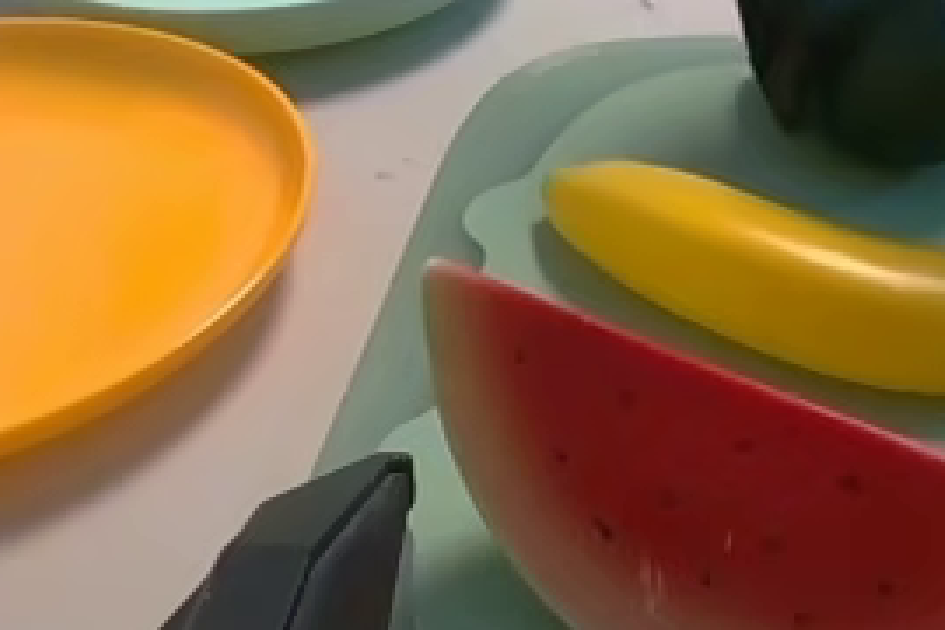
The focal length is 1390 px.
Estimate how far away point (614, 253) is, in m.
0.353
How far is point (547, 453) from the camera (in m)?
0.247
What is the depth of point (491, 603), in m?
0.278
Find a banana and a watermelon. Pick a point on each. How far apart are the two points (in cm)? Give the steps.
Banana: at (873, 309), depth ≈ 32.7 cm
Watermelon: at (789, 561), depth ≈ 23.3 cm
Gap in the image plane ≈ 5.9 cm
Depth gap = 32.7 - 23.3 = 9.4 cm
Straight-line distance = sqrt(gap in the image plane^2 + depth gap^2) = sqrt(5.9^2 + 9.4^2) = 11.1 cm
